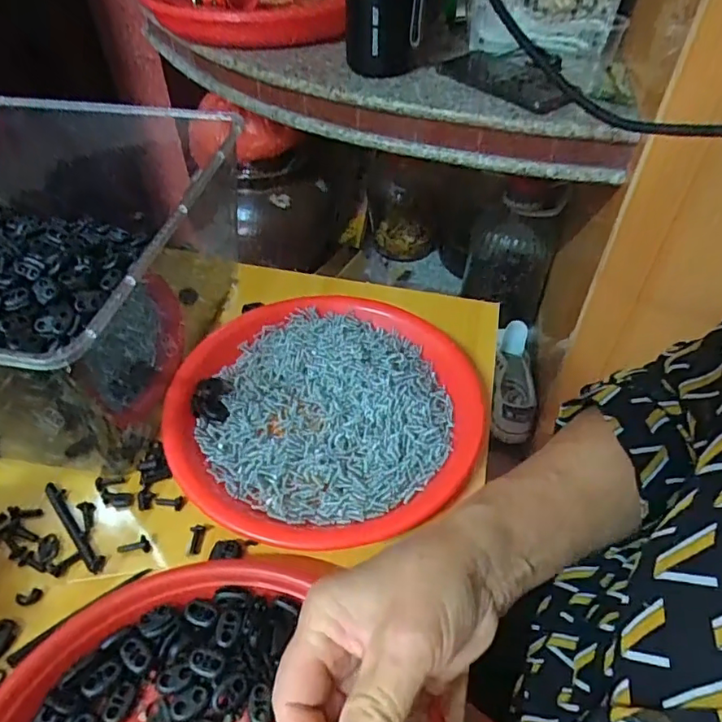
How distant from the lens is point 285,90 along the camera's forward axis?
680 millimetres

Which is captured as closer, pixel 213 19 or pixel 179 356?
pixel 179 356

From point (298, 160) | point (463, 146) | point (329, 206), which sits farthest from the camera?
point (329, 206)

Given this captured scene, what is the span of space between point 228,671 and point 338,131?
60.1 centimetres

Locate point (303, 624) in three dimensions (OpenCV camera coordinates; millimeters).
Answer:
(-25, 115, 241)

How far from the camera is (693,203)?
61.4cm

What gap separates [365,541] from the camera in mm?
341

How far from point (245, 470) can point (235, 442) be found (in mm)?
25

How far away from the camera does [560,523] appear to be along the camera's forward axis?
29.0cm

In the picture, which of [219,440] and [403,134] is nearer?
[219,440]

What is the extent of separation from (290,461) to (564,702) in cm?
21.8

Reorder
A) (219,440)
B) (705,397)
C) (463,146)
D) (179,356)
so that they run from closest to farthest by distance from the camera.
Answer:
(705,397) → (219,440) → (179,356) → (463,146)

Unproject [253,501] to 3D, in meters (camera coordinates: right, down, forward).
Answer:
(-0.072, 0.094, 0.370)

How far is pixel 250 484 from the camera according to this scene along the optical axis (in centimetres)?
37.9

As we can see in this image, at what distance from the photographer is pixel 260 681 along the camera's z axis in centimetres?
29.5

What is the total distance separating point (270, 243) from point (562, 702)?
0.90 metres

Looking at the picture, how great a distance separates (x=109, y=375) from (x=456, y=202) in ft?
3.14

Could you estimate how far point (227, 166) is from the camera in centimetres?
96.5

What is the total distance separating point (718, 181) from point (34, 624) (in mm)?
717

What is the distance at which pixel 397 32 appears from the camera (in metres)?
0.71

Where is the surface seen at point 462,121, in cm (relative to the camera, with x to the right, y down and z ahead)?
(11.5, -27.3, 63.1)

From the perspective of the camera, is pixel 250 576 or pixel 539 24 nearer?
pixel 250 576

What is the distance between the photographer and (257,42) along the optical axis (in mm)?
714
